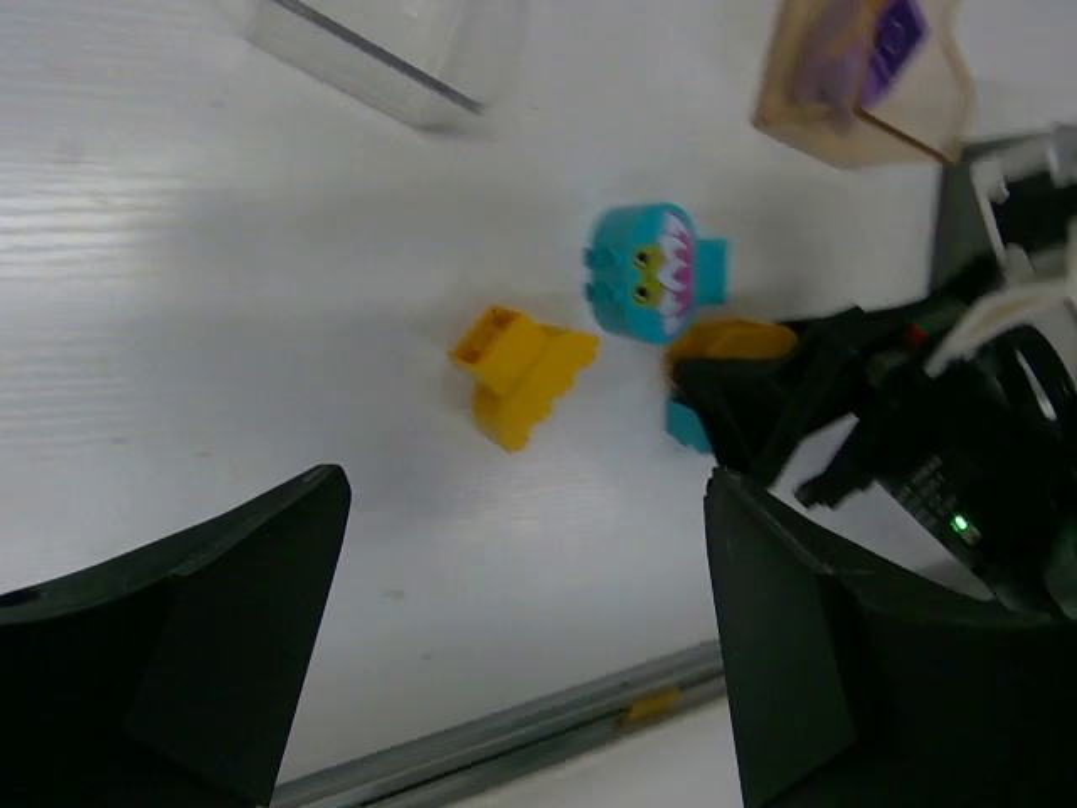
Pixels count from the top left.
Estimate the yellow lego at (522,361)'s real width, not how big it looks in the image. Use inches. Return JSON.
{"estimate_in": 1.9}
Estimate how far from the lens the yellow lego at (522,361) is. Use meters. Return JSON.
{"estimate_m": 0.276}
